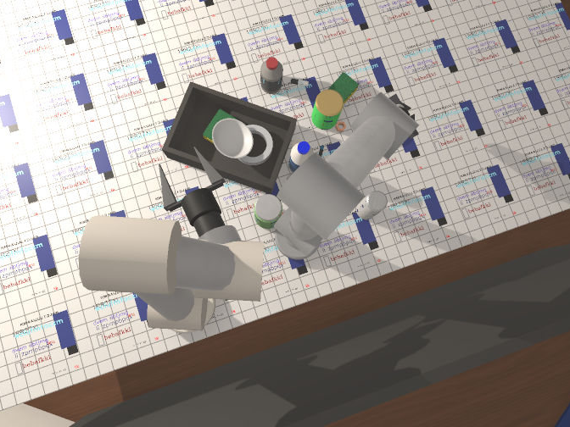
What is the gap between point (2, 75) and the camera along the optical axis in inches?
51.53

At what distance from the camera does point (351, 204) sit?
692mm

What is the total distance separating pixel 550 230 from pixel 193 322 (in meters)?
1.596

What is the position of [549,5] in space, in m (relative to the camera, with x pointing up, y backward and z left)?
(0.635, -1.430, -0.805)

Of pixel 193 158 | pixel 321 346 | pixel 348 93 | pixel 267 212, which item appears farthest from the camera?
pixel 321 346

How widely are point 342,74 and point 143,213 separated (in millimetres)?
664

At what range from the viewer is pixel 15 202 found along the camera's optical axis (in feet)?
4.102

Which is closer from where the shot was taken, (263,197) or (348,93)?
(263,197)

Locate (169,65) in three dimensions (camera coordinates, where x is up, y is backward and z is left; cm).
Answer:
(41.8, -133.7, 32.7)

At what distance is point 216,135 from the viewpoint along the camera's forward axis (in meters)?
1.247

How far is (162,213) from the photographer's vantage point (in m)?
1.263

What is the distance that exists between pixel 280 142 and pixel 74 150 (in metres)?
0.558

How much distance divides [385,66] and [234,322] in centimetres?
83.9

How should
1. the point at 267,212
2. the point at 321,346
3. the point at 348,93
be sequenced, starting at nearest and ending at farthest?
the point at 267,212
the point at 348,93
the point at 321,346

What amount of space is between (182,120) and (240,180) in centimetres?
22.5

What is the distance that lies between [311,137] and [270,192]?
7.92 inches

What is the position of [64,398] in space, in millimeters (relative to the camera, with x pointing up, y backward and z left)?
(-683, -1750, 815)

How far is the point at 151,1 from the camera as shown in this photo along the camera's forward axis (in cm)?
136.9

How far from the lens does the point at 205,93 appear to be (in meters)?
1.263

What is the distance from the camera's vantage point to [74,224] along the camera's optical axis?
124.7cm

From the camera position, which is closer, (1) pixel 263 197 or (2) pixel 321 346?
(1) pixel 263 197

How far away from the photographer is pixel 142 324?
1211 mm
